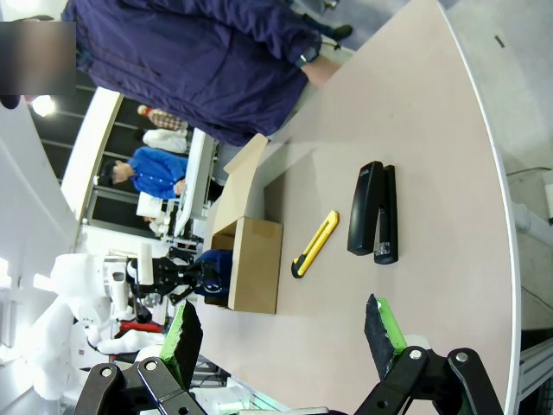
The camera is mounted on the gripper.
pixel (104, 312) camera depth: 588 mm.
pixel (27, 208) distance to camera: 2729 mm.
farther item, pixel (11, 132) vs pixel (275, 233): Pixel (11, 132).
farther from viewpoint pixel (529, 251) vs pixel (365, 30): Pixel (365, 30).
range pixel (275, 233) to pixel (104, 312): 410 mm.
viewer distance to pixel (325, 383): 401 mm.
